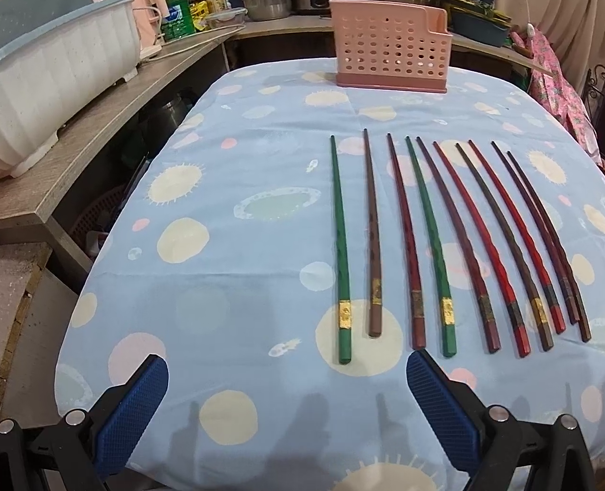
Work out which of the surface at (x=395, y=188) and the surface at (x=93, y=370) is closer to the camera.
The surface at (x=93, y=370), I think.

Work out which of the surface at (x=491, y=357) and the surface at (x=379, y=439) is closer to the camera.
The surface at (x=379, y=439), I think.

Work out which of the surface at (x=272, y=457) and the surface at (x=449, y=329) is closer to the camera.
The surface at (x=272, y=457), I think.

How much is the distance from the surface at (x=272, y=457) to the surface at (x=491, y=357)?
Close to 149 millimeters.

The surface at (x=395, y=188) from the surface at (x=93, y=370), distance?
~295 millimeters

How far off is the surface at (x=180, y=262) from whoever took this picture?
It's about 223 millimeters away.

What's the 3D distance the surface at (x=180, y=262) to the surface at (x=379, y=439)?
Approximately 194 millimeters.

